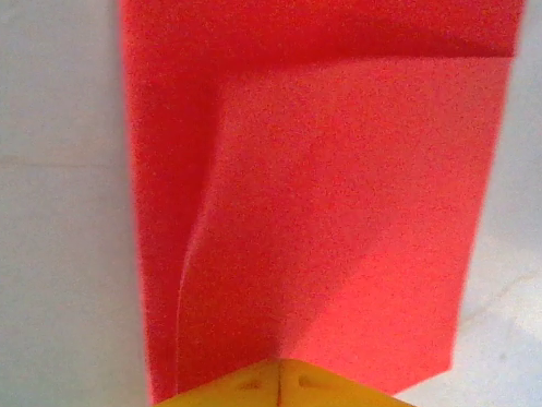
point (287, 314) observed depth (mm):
92
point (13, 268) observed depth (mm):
62
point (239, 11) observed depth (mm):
68
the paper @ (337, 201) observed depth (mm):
89
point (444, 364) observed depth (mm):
140
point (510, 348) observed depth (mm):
165
